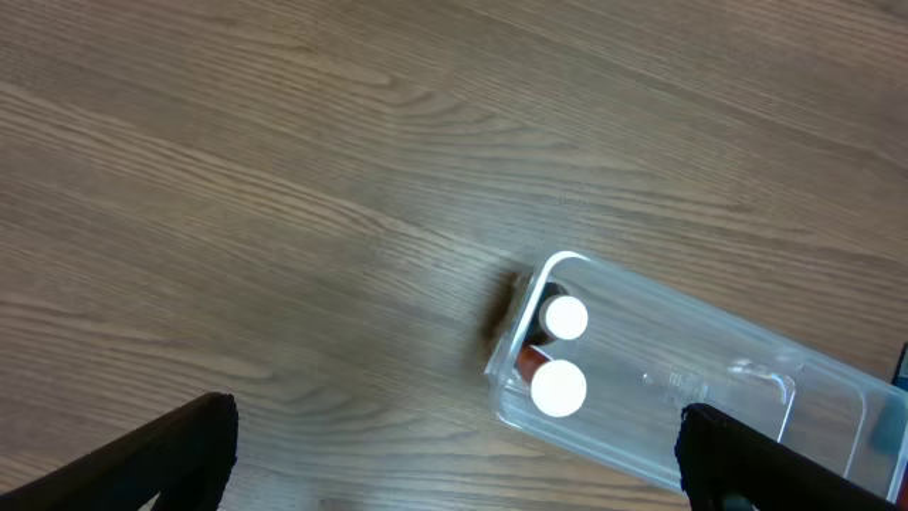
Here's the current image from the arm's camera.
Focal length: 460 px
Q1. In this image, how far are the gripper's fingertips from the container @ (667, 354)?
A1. 40.4 centimeters

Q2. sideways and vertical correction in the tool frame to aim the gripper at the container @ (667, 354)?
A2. right: 20.1 centimeters / down: 20.5 centimeters

